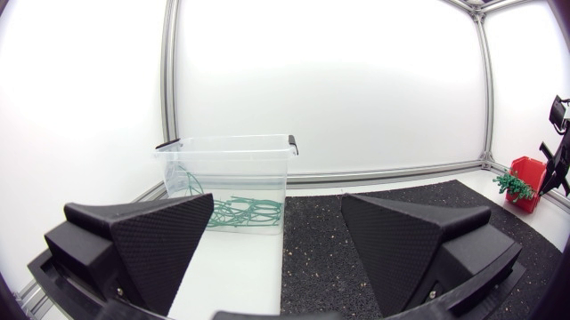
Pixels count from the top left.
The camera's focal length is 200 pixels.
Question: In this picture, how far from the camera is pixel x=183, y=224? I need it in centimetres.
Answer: Around 6 centimetres.

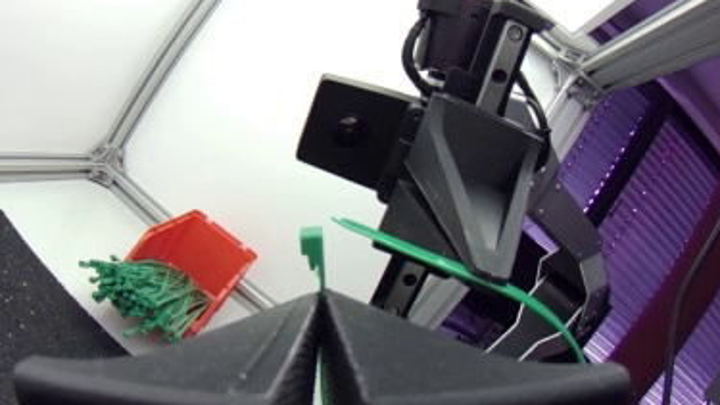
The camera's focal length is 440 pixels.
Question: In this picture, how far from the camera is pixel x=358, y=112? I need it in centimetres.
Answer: Around 20 centimetres.

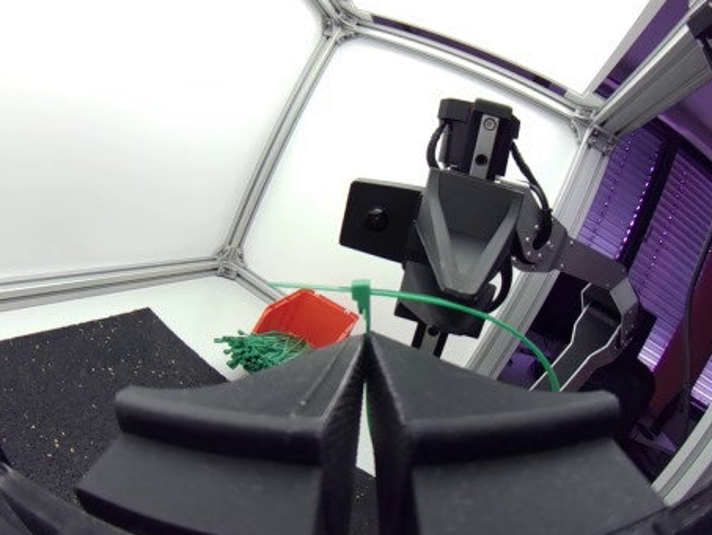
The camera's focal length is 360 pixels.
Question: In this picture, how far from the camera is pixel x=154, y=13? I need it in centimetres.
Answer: Around 40 centimetres.

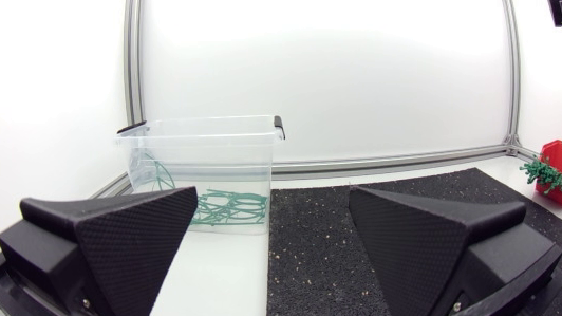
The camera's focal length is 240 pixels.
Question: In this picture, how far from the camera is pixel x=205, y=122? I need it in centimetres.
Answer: Around 48 centimetres.

